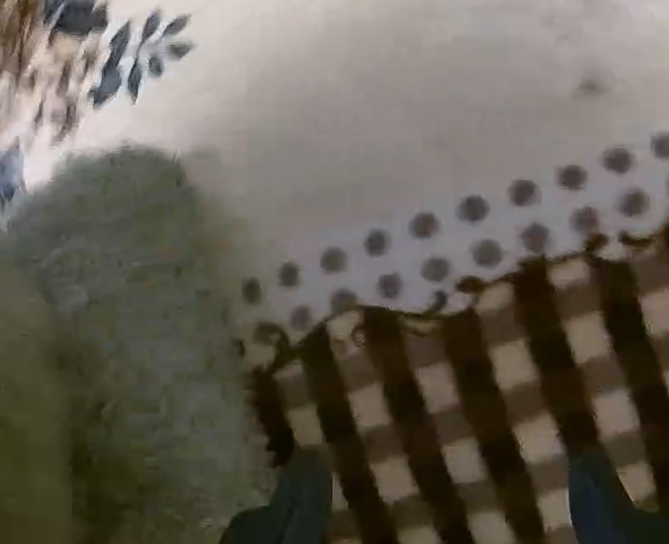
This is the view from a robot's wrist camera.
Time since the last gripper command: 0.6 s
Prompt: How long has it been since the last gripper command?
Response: It has been 0.6 s since the last gripper command.

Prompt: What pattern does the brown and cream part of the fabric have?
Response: It has a checked pattern of brown and cream squares.

Prompt: How far are the bedspread at pixel x=544, y=411 and the point at x=363, y=22 from each other? No need to be exact.
Response: About 20 cm apart.

Prompt: What's the distance between the point at x=365, y=321 and the point at x=654, y=140? No need to be exact.
Response: Around 14 cm, point to point.

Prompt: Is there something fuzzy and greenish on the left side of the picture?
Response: Yes, a fuzzy greenish item is on the left.

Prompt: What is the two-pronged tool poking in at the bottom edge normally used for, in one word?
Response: Gripping

